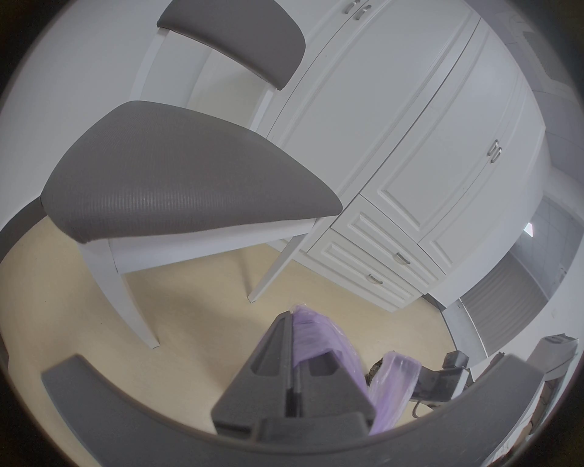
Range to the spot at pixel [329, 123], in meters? about 0.457 meters
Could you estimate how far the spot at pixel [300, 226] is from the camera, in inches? about 11.3 inches
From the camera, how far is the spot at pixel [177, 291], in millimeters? about 396 millimeters
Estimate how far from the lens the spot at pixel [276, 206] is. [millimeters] about 146 millimeters
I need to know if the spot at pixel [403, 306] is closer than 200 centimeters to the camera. yes
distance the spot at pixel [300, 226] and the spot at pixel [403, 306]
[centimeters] about 104.6 centimeters
